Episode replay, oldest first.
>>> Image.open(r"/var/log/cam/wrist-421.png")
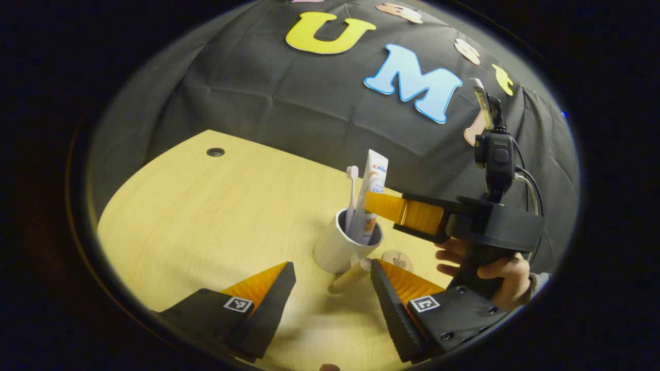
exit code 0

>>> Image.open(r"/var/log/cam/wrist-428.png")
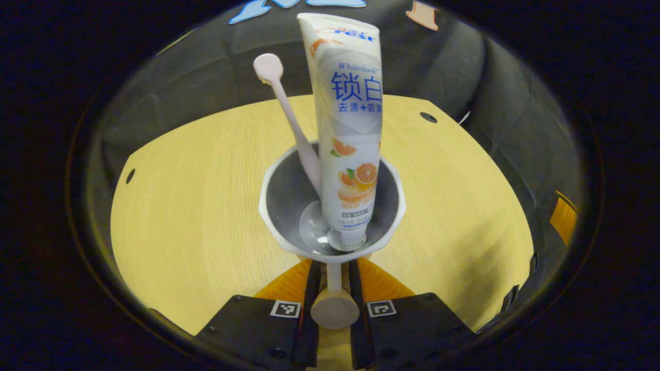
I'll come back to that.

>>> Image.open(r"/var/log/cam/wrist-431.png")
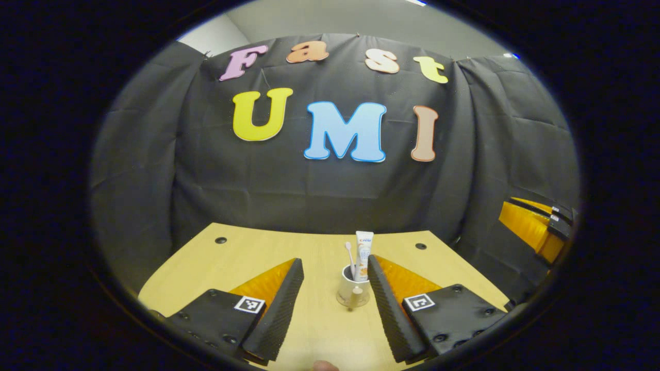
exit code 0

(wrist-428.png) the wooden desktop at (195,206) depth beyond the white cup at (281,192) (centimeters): 7.0
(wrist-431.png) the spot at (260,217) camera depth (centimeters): 77.3
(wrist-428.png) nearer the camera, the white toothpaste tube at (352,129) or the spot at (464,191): white toothpaste tube at (352,129)
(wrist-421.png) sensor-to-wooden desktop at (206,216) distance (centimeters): 23.7
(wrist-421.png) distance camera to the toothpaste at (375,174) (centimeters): 23.1
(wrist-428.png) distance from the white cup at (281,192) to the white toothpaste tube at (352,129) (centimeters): 6.5
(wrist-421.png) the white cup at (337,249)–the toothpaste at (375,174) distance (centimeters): 13.4
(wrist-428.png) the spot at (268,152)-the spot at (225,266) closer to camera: spot at (225,266)
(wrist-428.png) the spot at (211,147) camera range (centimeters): 23.4
